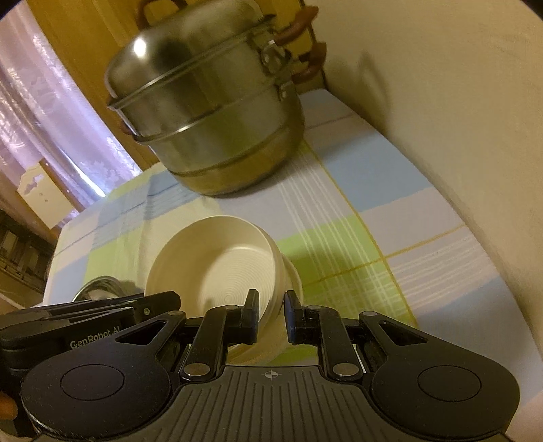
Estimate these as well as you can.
In terms of distance from the camera, by what margin does the spot at (154, 188) exceed the spot at (450, 64)? A rough figure will do. Spell it out. Answer: Thirty-six centimetres
Identify the one closer to the camera: the spot at (234, 143) or the spot at (442, 52). Answer: The spot at (442, 52)
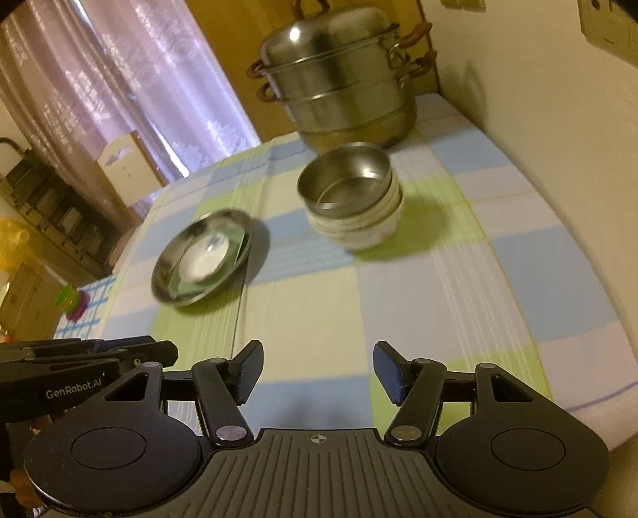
Identify the one closer to the camera: the spot at (350, 334) or the spot at (394, 236). Answer: The spot at (350, 334)
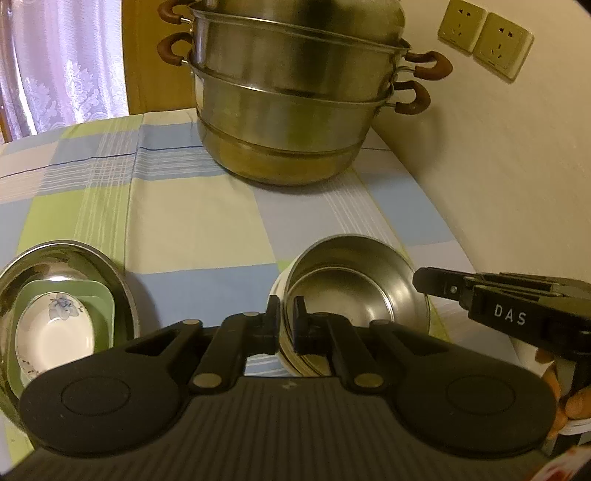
Identify the one closer to the camera: the spot at (502, 136) or the spot at (90, 341). Answer: The spot at (90, 341)
